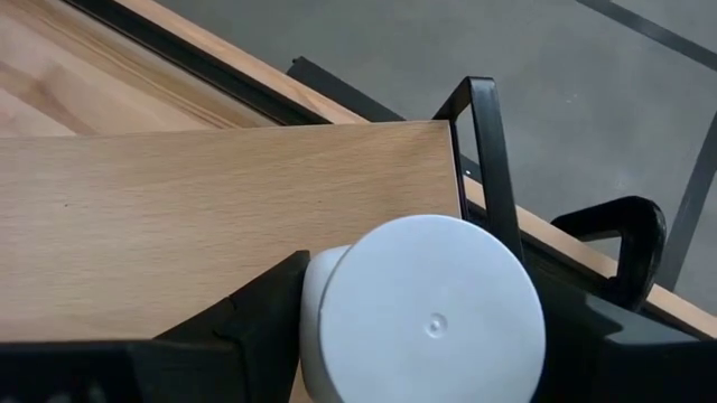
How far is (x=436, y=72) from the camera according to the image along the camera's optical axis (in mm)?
1274

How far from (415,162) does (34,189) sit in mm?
160

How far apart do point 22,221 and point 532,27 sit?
155.7 centimetres

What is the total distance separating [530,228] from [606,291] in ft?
0.250

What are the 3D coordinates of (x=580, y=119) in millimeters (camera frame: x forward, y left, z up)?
(1276, -753, 294)

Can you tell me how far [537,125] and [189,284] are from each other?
1.324 metres

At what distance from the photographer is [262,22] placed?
49.94 inches

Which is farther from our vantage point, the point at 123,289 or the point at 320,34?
the point at 320,34

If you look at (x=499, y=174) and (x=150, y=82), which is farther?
(x=150, y=82)

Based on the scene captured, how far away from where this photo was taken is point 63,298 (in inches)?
5.60

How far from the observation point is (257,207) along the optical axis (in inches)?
6.05

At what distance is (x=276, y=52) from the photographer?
49.17 inches

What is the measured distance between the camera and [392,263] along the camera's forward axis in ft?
0.229

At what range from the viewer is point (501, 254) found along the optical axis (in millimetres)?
72

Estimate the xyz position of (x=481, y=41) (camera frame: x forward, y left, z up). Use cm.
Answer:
(131.2, -41.4, 58.0)

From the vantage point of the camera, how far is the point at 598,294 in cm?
29.1

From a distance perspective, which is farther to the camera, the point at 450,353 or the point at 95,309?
the point at 95,309
